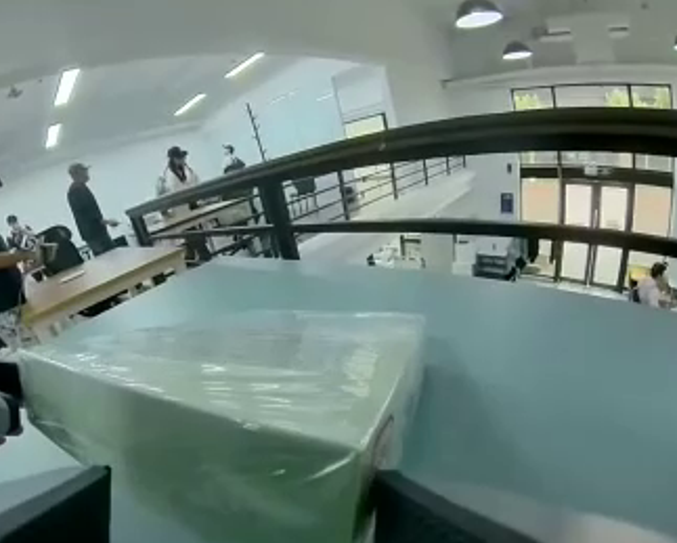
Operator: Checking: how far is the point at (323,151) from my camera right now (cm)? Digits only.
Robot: 88.2
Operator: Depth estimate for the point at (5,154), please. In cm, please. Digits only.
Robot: 360.3
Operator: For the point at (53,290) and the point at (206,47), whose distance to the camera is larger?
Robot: point at (206,47)
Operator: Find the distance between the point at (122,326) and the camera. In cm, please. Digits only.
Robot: 59.7
